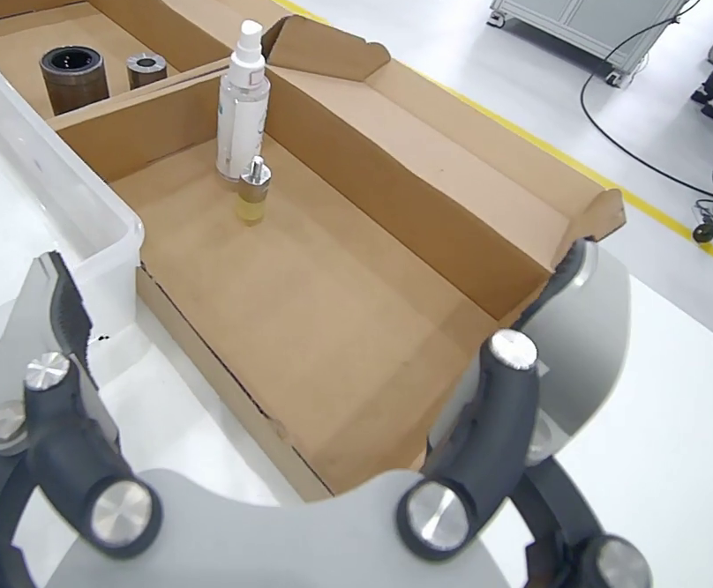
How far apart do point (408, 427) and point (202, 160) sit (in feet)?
0.952

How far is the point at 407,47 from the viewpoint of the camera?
2.075m

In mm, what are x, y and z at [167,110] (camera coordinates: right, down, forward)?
(-165, -157, 331)

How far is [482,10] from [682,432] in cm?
323.0

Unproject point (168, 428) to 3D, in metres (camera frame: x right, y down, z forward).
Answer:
(-0.116, 0.083, 0.260)

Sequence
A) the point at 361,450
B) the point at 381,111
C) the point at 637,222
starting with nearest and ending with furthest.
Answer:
the point at 361,450, the point at 381,111, the point at 637,222

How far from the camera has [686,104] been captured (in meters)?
2.590

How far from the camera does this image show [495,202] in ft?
1.282

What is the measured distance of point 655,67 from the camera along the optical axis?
2.881 metres

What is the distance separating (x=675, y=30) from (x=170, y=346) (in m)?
5.151

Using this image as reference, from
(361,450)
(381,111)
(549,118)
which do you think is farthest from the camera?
(549,118)

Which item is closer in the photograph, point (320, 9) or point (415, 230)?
point (415, 230)

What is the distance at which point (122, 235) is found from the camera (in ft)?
0.734

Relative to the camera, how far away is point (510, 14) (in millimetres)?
2583

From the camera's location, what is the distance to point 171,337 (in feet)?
0.937

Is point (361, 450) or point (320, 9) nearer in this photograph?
point (361, 450)

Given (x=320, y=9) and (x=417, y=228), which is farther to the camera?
(x=320, y=9)

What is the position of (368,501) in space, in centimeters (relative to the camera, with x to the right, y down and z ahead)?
(0.1, 3.0, 6.6)

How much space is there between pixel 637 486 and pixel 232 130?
0.407 meters

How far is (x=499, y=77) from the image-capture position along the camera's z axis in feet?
7.006

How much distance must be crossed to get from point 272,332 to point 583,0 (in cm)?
292.6

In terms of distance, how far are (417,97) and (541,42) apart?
273.0 centimetres

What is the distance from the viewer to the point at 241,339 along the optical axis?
0.299 meters
